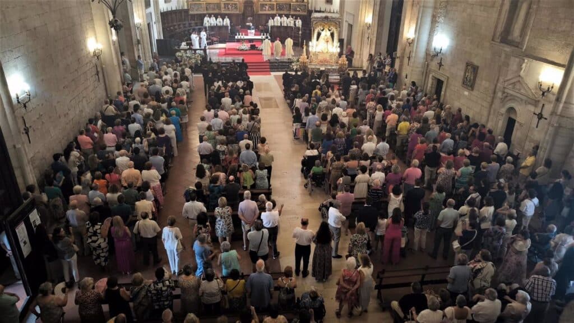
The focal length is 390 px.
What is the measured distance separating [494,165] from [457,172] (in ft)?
3.42

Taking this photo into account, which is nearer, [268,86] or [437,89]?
[437,89]

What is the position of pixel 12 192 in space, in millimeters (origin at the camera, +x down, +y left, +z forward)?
(597, 5361, 7691)

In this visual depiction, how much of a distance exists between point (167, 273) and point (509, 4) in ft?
39.3

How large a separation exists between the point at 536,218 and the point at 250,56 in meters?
20.8

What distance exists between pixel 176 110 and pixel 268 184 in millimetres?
5646

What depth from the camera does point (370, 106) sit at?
14.6 meters

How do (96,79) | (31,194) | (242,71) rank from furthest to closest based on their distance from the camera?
(242,71) > (96,79) > (31,194)

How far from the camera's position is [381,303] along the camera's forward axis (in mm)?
7262

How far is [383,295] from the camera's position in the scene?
24.1 ft

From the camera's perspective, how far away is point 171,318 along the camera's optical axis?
17.6 ft

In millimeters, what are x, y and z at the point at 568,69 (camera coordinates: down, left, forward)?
(-2197, -6739, 9438)

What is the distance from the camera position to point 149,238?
25.1 feet

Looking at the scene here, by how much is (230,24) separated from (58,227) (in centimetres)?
2798

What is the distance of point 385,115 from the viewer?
13578 millimetres

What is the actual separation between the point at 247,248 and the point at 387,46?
18.3 m

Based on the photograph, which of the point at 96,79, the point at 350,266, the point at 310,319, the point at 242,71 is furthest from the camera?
the point at 242,71

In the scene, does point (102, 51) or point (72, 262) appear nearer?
point (72, 262)

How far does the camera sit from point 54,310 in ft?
19.3

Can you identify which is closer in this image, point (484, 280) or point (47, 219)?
point (484, 280)

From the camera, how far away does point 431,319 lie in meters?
5.53

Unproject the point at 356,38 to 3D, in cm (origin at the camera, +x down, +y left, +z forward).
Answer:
(-766, -431, 2450)

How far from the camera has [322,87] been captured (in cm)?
1587
